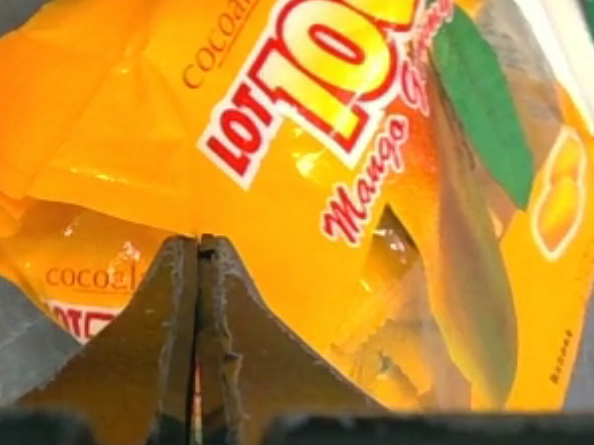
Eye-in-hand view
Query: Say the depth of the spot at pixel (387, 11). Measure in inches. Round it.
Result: Approx. 7 in
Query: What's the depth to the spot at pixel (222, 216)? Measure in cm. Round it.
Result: Approx. 16 cm
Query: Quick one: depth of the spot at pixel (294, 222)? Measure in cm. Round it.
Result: Approx. 17 cm
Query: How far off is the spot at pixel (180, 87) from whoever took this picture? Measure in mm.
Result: Approx. 162 mm
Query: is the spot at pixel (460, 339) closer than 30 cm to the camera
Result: Yes
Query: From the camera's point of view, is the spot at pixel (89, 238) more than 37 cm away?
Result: No
